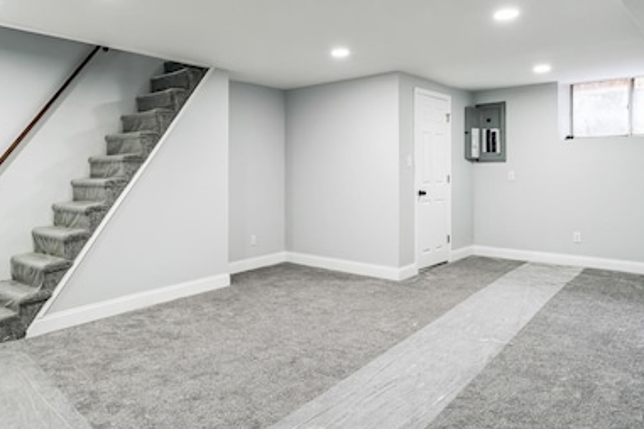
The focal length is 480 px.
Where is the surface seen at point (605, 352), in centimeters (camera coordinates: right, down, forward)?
(184, 88, 338)

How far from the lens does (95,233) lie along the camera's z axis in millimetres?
3820

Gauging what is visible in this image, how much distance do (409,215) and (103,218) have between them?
3235mm

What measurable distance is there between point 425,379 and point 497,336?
38.9 inches

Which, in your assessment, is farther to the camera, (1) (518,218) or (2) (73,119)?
(1) (518,218)

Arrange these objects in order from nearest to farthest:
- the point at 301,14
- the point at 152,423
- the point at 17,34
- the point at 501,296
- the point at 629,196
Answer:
1. the point at 152,423
2. the point at 301,14
3. the point at 17,34
4. the point at 501,296
5. the point at 629,196

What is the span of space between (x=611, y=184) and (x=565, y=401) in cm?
398

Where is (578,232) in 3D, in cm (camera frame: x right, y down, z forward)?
(306, 19, 606)

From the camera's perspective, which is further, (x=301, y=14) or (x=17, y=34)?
(x=17, y=34)

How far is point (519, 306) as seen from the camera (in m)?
4.41

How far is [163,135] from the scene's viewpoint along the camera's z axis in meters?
4.28

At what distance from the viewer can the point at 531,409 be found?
8.50ft

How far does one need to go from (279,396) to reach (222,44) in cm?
275

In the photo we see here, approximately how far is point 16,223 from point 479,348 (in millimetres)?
3745

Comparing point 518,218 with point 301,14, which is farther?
point 518,218

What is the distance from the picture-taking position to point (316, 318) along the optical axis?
4.00 meters

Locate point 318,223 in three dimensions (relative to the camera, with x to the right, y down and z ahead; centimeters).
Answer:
(-6, 10, 601)

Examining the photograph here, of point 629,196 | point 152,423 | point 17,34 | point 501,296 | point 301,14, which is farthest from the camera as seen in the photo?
point 629,196

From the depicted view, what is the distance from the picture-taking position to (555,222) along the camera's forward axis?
6221 mm

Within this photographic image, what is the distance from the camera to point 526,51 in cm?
434

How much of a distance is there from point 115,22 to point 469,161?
16.3ft

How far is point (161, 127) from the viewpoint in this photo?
14.1 ft

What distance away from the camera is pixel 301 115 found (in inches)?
238
